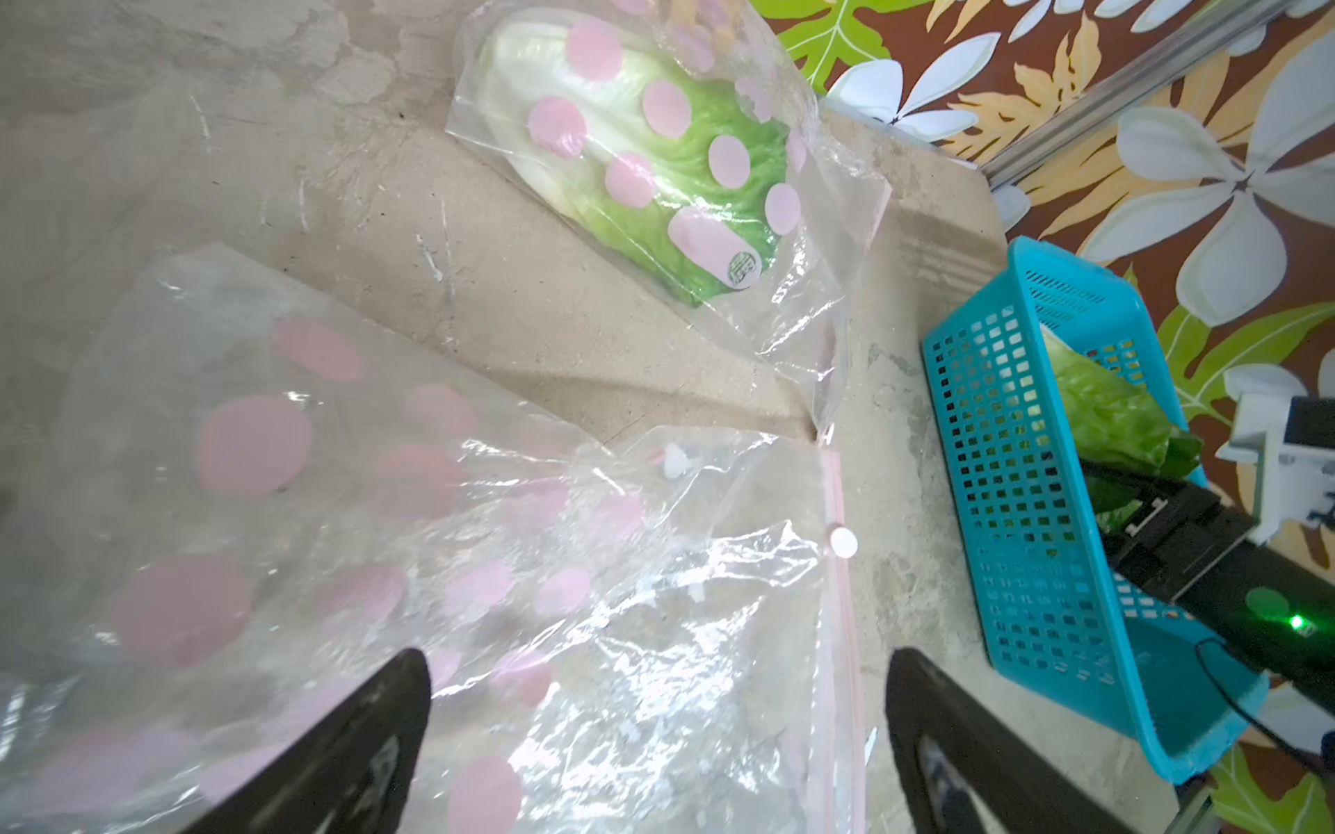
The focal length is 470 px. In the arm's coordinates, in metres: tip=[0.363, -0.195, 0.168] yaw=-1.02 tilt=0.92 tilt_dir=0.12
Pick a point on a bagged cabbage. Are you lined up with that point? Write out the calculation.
Bagged cabbage: pixel (651, 119)
Going straight down, the gripper lands at: (510, 626)
Error right in the picture ~ 0.027 m
Error up in the picture ~ 0.222 m
Picture right, in the arm's axes = (cos(yaw), sin(yaw)) = (cos(-1.02), sin(-1.02)) = (0.523, -0.852)
Picture up, in the arm's axes = (-sin(yaw), cos(yaw)) = (0.852, 0.523)
Move = error right * picture right + error up * picture up = 0.027 * (0.523, -0.852) + 0.222 * (0.852, 0.523) = (0.203, 0.093) m
New position = tip + move = (0.363, -0.195) + (0.203, 0.093) = (0.566, -0.102) m
Distance to move = sqrt(0.203**2 + 0.093**2) = 0.223 m
Lined up (within 0.02 m)? 0.223 >= 0.02, so no
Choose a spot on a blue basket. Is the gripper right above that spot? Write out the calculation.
Blue basket: pixel (1087, 641)
Going straight down, the gripper lands at: (510, 626)
Error right in the picture ~ 0.355 m
Error up in the picture ~ -0.017 m
Picture right, in the arm's axes = (cos(yaw), sin(yaw)) = (cos(-1.02), sin(-1.02)) = (0.523, -0.852)
Picture up, in the arm's axes = (-sin(yaw), cos(yaw)) = (0.852, 0.523)
Move = error right * picture right + error up * picture up = 0.355 * (0.523, -0.852) + (-0.017) * (0.852, 0.523) = (0.171, -0.311) m
New position = tip + move = (0.363, -0.195) + (0.171, -0.311) = (0.534, -0.506) m
Distance to move = sqrt(0.171**2 + (-0.311)**2) = 0.355 m
Lined up (within 0.02 m)? 0.355 >= 0.02, so no
